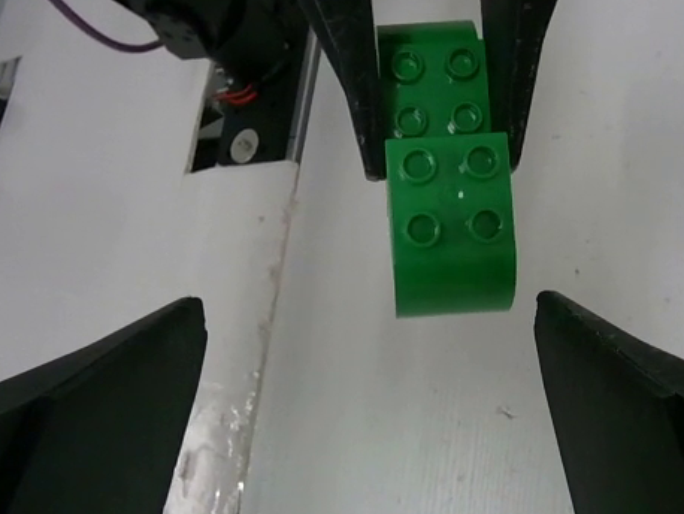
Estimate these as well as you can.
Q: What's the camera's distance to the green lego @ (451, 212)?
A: 15.0 centimeters
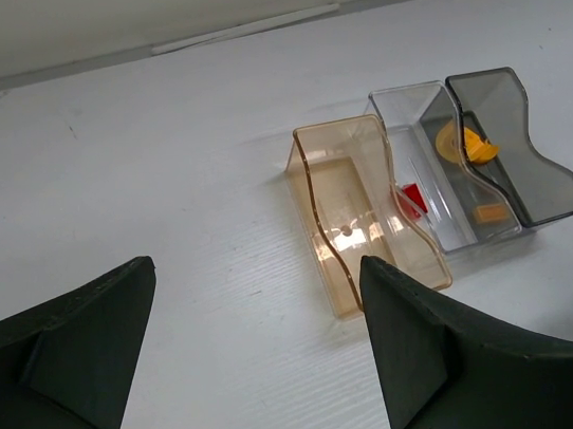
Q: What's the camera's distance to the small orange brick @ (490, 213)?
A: 40.6 centimeters
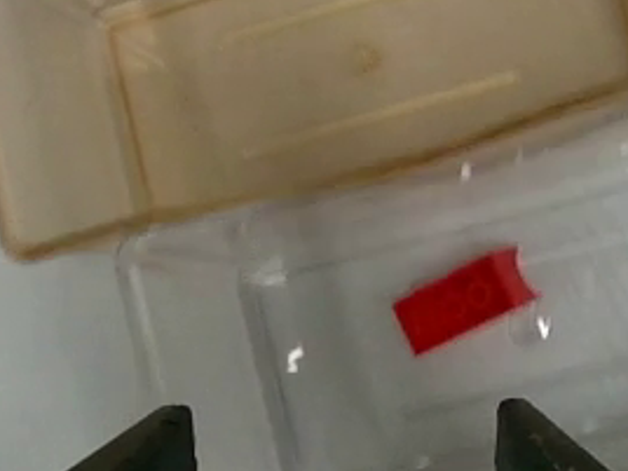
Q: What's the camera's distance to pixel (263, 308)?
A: 26.0 centimeters
